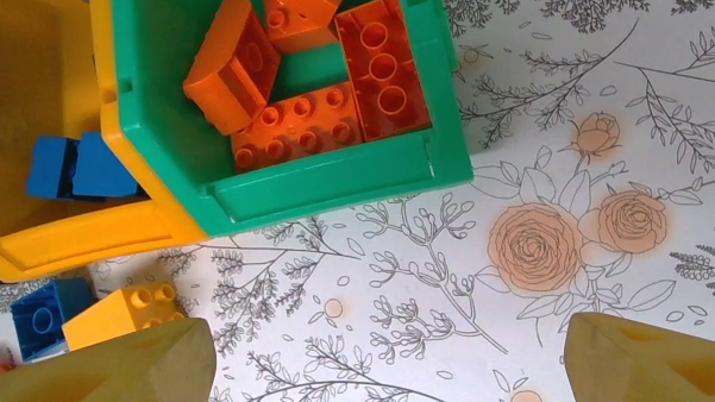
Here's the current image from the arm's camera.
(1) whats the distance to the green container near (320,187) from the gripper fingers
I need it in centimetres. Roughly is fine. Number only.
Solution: 10
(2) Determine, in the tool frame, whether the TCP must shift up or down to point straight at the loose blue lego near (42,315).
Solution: down
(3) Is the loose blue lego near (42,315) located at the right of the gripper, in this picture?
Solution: no
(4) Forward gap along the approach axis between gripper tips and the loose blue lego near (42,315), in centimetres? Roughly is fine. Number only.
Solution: 12
